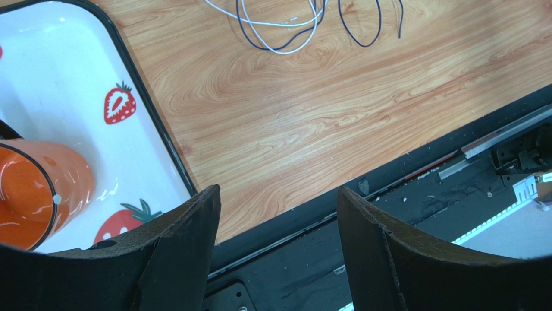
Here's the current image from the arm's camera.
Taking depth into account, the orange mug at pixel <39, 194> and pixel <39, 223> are 2.8 cm apart.
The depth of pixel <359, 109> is 36.2 cm.
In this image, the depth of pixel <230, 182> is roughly 32.6 cm.
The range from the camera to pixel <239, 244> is 33.9 cm.
